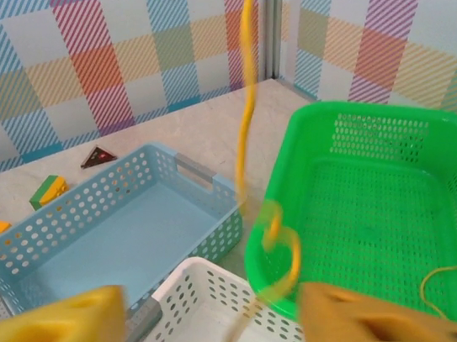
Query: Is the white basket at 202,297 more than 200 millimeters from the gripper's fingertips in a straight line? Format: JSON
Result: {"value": true}
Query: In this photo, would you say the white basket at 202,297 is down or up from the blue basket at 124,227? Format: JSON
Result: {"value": "down"}
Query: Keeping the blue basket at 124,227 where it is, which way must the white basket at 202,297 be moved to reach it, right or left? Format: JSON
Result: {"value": "left"}
